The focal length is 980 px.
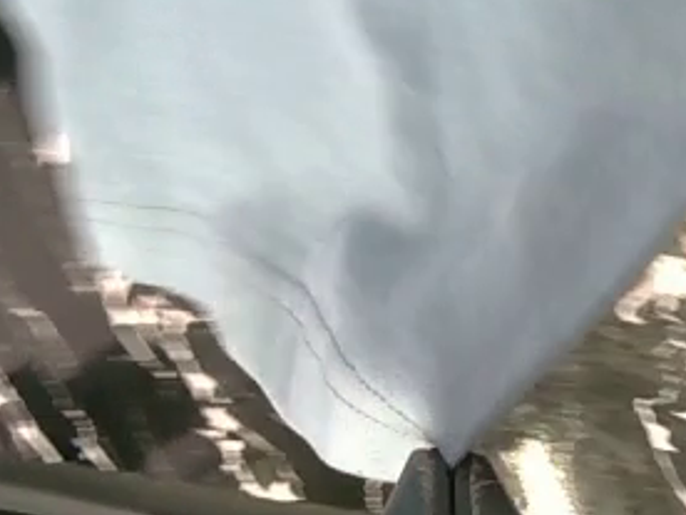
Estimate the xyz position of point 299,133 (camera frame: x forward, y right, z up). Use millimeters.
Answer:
(225, -9, 27)

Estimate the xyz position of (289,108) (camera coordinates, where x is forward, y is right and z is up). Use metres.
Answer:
(0.224, -0.011, 0.033)

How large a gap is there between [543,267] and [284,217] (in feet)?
0.25

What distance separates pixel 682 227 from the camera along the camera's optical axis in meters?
0.18

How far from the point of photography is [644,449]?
0.701 ft

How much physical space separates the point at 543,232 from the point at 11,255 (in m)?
0.21

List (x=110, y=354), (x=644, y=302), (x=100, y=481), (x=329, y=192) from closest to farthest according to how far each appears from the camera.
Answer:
(x=644, y=302), (x=329, y=192), (x=110, y=354), (x=100, y=481)

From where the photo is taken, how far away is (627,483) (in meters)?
0.22

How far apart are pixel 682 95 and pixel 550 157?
0.089ft

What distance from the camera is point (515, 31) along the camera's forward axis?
18.2 centimetres

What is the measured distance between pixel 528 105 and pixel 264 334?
0.328ft

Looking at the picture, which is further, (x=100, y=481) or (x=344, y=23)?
(x=100, y=481)

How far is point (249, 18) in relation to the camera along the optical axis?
221mm

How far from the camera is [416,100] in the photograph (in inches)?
7.88

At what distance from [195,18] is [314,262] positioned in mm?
61

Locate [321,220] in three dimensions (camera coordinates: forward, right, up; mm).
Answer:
(229, -4, 8)

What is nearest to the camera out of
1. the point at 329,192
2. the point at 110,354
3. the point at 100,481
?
the point at 329,192

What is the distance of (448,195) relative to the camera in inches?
7.82

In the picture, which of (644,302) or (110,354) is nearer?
(644,302)

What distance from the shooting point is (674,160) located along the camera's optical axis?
17.5 centimetres

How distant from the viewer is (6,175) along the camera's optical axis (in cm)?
31.2

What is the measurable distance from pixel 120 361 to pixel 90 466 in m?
0.07

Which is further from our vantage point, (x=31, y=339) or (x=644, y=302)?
(x=31, y=339)
